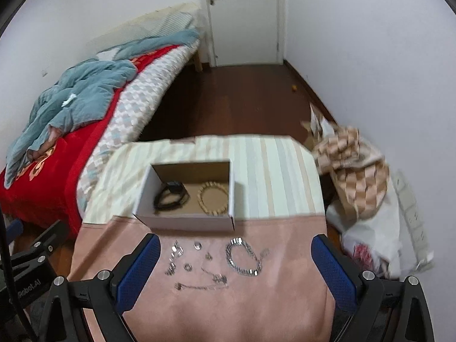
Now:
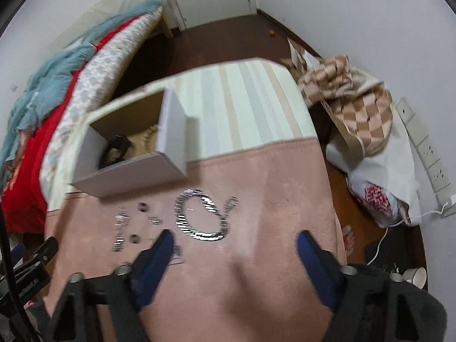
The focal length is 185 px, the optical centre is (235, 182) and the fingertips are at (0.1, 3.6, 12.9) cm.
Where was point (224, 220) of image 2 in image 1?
[259, 263]
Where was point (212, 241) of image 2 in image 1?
[250, 276]
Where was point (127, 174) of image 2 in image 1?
[194, 223]
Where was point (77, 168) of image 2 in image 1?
[141, 204]
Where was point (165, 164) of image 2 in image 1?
[228, 222]
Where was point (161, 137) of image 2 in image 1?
[231, 204]
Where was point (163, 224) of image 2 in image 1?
[212, 260]
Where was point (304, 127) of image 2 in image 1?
[317, 206]
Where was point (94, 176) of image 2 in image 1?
[161, 217]
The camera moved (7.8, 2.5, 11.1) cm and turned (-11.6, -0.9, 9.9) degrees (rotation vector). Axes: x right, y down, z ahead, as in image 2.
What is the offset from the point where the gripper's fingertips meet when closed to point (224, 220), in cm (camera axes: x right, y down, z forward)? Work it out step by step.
Same point in image 1: (259, 263)
Lens distortion: too large to triangulate
Depth ≈ 21.1 cm
Right of the camera = (x - centre x) × depth / focal length = (224 - 235) × 21.1 / 185 = -1.3 cm
Down from the camera = (y - centre y) × depth / focal length = (220 - 182) × 21.1 / 185 = 4.3 cm
From the fingertips = (right, down, depth) - fingertips = (-1.3, 4.3, 21.1) - (0.1, 3.6, 12.9) = (-1.4, 0.7, 8.2) cm
Between the fingers? no
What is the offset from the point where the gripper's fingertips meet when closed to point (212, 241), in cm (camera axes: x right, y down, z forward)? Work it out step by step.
Same point in image 1: (250, 276)
Lens distortion: too large to triangulate
Depth ≈ 20.3 cm
Right of the camera ≈ -2.6 cm
Down from the camera ≈ 6.8 cm
From the fingertips = (right, down, depth) - fingertips = (-2.6, 6.8, 20.3) - (0.1, 3.6, 12.9) = (-2.7, 3.2, 7.4) cm
Between the fingers? no
